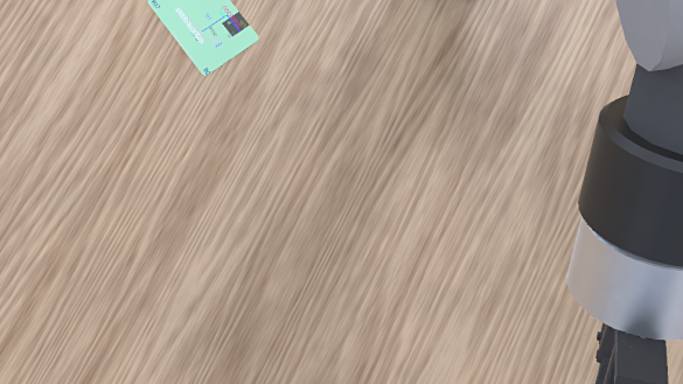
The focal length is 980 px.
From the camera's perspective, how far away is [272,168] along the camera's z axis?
0.74m

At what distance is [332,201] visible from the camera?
0.73 metres

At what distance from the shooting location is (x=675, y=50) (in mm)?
348

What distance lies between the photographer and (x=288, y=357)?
0.69 metres

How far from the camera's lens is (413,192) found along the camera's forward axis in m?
0.73

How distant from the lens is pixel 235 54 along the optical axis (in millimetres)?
775

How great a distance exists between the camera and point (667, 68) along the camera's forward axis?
0.37 meters

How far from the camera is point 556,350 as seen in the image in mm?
681
